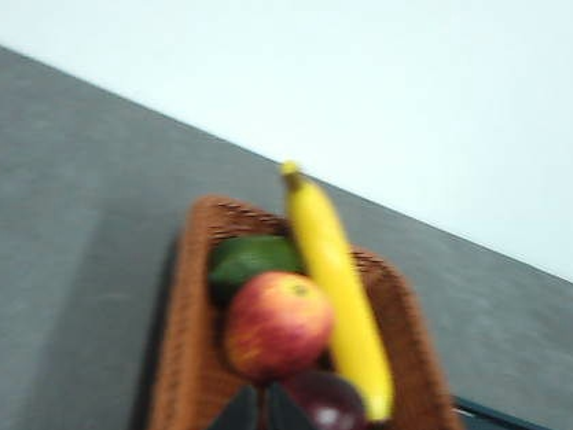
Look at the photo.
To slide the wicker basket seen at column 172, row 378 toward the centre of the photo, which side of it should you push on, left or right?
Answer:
left
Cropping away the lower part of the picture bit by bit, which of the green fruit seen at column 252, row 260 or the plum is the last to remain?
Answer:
the green fruit
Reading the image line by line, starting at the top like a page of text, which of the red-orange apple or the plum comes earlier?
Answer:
the red-orange apple
